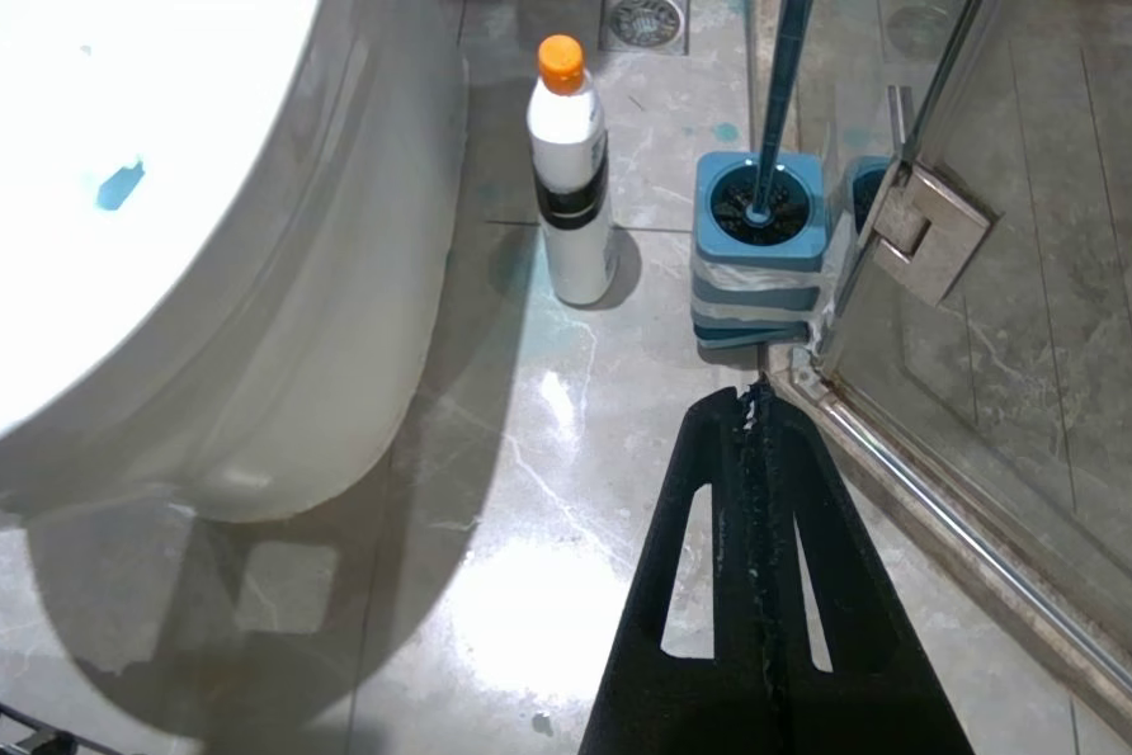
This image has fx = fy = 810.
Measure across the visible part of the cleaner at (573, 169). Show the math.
Physical size ≈ 5.6 cm
Edge pixels: (535, 174), (606, 165)
Size in the image = sqrt((606 - 535)^2 + (174 - 165)^2) = 72 px
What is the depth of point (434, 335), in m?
0.769
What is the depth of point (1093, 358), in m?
0.448
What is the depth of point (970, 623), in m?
0.686
